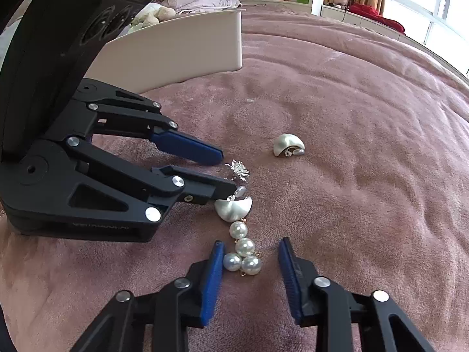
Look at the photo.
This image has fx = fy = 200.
To fit around the silver shell earring near [287, 144], the fingers should spread 2.5 cm.
The image puts the silver shell earring near [287, 144] at a depth of 15.1 cm.
